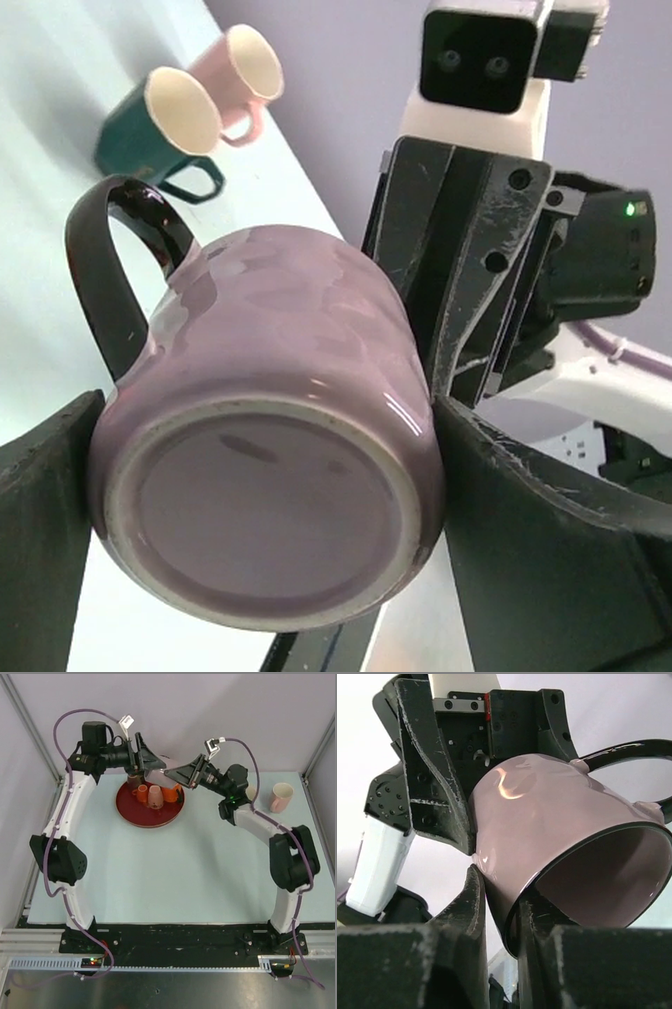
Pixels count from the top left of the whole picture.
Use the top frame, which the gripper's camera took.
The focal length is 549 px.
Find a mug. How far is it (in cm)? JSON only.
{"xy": [276, 324], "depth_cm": 11.3}
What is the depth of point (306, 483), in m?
0.107
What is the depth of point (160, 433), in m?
0.101
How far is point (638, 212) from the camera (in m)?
0.259
